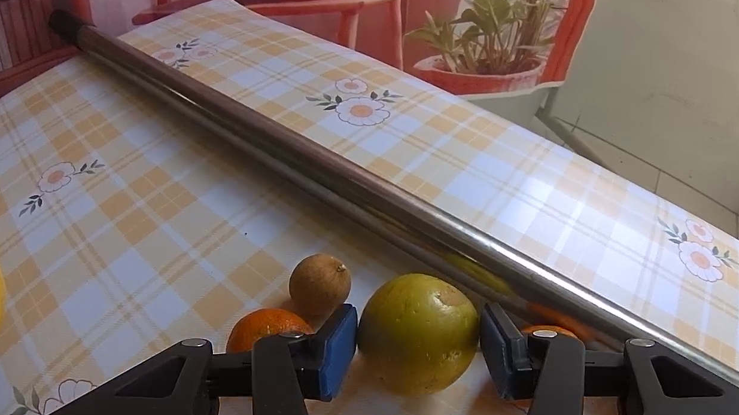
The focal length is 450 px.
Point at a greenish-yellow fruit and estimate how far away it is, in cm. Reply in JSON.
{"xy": [417, 335], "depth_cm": 12.9}
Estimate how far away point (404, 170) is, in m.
0.283
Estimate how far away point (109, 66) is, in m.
0.323
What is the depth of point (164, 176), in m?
0.249
